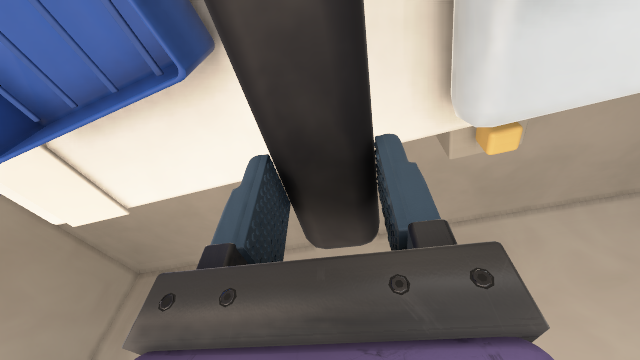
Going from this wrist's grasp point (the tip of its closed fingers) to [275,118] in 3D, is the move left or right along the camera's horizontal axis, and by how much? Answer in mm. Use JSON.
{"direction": "left", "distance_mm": 21}

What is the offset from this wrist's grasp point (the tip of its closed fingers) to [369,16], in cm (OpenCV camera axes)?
(4.3, -15.3, 11.0)

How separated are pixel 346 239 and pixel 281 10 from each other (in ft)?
0.390

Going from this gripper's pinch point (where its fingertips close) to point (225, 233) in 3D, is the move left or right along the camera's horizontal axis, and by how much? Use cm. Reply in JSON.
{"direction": "left", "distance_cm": 3.8}

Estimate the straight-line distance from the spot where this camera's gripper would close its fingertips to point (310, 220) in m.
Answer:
0.029

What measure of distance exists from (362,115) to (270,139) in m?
0.039

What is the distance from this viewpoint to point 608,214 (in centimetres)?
148.4

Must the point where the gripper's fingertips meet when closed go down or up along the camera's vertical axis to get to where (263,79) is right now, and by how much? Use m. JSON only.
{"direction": "up", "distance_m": 0.031}

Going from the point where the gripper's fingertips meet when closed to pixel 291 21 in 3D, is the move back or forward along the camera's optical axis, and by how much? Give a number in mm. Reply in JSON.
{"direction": "back", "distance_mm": 57}

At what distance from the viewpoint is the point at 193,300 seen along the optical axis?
67mm

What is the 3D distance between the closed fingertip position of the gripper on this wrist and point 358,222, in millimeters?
33

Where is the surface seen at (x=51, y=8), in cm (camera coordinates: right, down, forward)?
(-25.2, -16.1, 23.7)

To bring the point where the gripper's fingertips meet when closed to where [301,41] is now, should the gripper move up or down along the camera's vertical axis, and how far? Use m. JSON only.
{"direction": "up", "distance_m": 0.040}

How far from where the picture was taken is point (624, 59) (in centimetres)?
19.9

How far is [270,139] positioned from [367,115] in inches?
1.62

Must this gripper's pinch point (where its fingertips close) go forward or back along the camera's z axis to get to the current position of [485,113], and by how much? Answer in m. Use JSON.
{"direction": "forward", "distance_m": 0.106}

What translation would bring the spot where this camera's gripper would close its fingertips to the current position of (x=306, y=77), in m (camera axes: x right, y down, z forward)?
(-0.009, -0.031, -0.046)

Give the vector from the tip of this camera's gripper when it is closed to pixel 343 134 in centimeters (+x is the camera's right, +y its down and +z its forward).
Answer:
(0.5, -1.5, -3.0)

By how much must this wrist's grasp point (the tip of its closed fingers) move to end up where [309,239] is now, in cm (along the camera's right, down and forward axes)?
(-1.1, 4.1, 2.8)

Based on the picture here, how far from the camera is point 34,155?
1.167 ft
